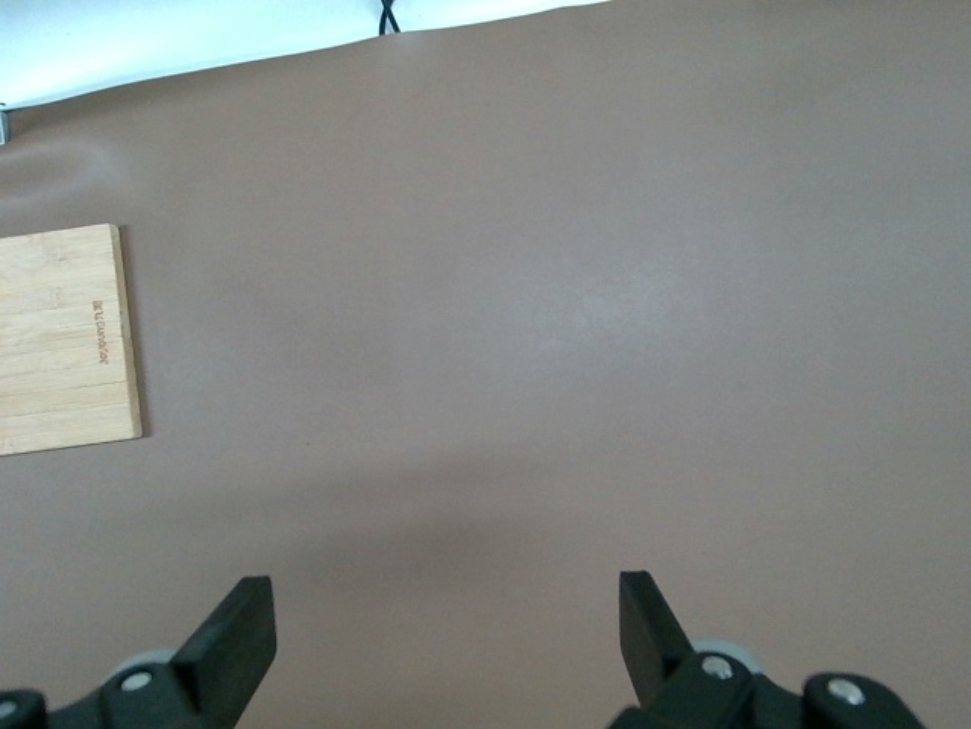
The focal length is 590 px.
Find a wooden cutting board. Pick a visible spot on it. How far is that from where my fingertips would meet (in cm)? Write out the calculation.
Where the fingertips would meet: at (450, 580), depth ≈ 16.4 cm
Wooden cutting board: at (69, 391), depth ≈ 64.1 cm
Ahead = object depth - fingertip depth = 64.1 - 16.4 = 47.7 cm
Right of the fingertips ≈ -45.2 cm
Down from the fingertips ≈ -3.3 cm
Total distance = √(ahead² + right² + down²) = √(47.7² + (-45.2)² + (-3.3)²) = 65.8 cm
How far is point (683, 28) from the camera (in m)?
0.63
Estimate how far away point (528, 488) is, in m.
0.63
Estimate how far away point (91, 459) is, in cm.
65.4
